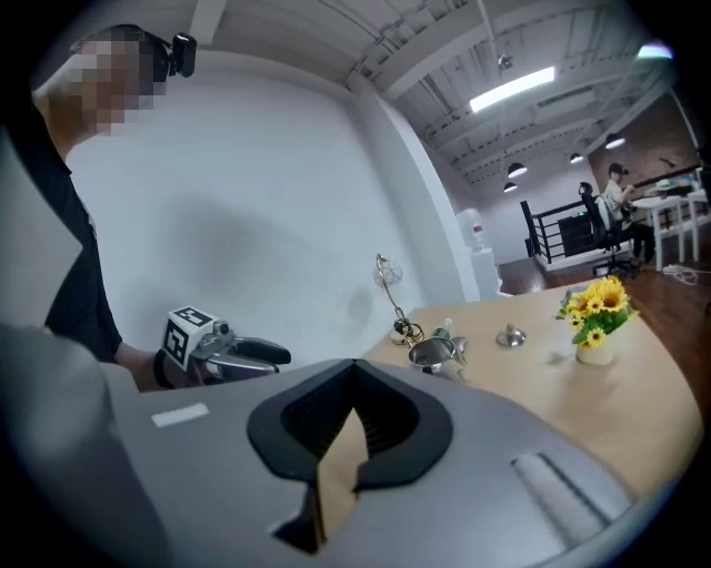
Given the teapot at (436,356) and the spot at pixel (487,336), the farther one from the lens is the spot at pixel (487,336).
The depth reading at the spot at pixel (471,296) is 1216 millimeters.
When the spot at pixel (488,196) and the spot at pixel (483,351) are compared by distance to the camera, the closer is the spot at pixel (483,351).
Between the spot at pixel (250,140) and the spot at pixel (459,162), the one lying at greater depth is the spot at pixel (459,162).
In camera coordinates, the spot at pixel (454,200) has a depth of 3132 millimeters.
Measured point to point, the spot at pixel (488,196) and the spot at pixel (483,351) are 5877 millimeters apart.
